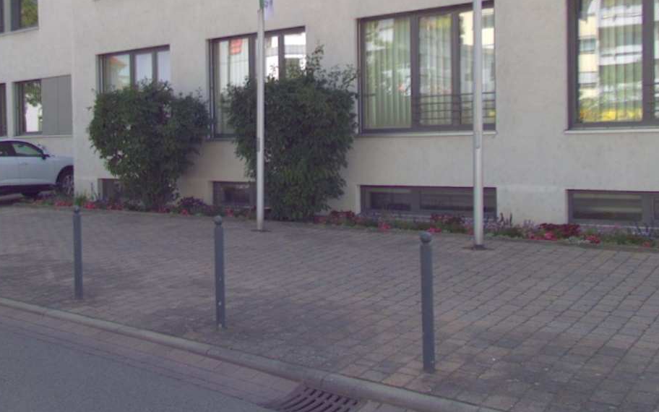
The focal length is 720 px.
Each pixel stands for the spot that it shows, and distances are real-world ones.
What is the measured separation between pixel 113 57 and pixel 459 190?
8.56 metres

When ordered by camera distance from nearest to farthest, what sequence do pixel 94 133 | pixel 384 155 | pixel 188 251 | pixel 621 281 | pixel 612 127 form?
pixel 621 281, pixel 188 251, pixel 612 127, pixel 384 155, pixel 94 133

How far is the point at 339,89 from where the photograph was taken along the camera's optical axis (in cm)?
1228

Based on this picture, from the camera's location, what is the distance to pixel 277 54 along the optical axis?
45.3 feet

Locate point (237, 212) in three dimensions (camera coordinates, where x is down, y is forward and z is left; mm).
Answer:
(119, 13617, 1755)

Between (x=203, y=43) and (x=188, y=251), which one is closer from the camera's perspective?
(x=188, y=251)

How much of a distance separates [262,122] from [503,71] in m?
3.66

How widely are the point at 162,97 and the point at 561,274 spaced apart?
789 centimetres

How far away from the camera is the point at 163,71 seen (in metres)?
15.4

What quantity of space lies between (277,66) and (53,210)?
6.37 m

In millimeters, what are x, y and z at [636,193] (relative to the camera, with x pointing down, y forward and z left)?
(-197, 10677, -4113)

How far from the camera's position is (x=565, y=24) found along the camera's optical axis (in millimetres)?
10761

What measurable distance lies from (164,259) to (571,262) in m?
4.71

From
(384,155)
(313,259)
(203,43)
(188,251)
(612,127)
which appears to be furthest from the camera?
(203,43)

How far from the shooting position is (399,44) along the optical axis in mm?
12550

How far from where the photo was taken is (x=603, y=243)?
31.2 ft

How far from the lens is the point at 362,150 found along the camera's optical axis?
12.5 metres

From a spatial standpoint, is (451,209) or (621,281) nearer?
(621,281)

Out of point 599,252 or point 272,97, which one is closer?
point 599,252

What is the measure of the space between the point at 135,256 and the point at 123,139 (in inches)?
172

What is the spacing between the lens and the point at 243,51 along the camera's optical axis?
1428cm

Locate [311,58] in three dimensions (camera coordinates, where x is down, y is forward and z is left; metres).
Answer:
(-2.45, 12.36, 0.31)

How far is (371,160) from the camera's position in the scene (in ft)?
40.8
